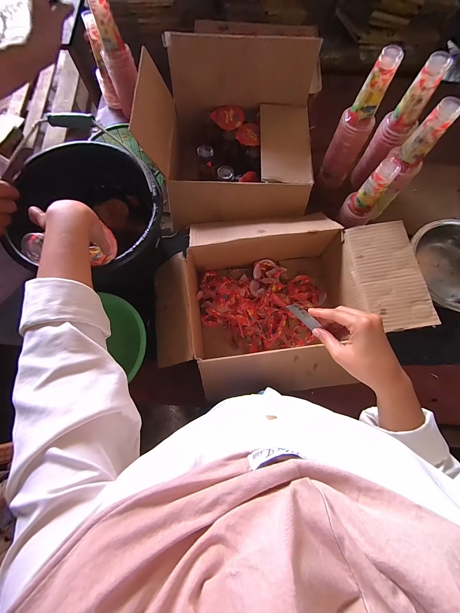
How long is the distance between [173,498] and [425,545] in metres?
0.16

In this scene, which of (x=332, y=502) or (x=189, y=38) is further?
(x=189, y=38)

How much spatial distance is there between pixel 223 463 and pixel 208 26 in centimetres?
103.1

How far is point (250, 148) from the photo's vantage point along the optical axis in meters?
0.59

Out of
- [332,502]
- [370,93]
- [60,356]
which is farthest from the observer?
[370,93]

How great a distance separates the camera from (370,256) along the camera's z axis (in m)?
0.50

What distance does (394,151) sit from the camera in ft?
1.74

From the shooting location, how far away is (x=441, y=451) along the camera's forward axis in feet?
0.94

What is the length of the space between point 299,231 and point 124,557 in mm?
537

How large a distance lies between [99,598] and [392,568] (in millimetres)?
155

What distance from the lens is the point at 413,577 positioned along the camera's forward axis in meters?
0.13

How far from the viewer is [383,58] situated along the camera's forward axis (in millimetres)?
450

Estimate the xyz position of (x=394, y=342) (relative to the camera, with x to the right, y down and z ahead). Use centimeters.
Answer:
(42.0, 9.1, 63.2)

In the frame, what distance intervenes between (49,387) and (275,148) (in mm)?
634

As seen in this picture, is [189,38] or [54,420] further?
[189,38]

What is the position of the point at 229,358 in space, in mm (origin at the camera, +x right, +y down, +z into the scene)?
(-1, 98, 471)

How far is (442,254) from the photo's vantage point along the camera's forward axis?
611 millimetres

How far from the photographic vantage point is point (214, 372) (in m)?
0.48

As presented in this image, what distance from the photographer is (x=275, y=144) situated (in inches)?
23.17

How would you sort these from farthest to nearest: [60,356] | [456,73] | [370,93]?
[456,73] > [370,93] > [60,356]

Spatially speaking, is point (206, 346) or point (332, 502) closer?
point (332, 502)

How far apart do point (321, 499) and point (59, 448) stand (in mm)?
193

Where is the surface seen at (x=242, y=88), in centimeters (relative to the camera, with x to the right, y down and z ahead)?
(3.1, -51.9, 59.1)
